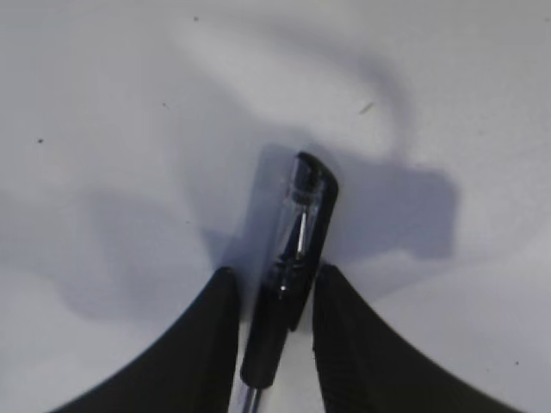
1. Tell me how much more distant pixel <79, 26> is than pixel <378, 376>. In centimeters, please. Reply in plain English.
About 2.6 cm.
2. what is distance of pixel <289, 65> to the camera
In centimeters, please. Reply in plain English.
Roughly 9.6 cm from the viewpoint.
3. What depth would a depth sensor at the camera report for pixel <135, 377> in centimeters? Reply in plain English.
I'd say 6.9 cm.
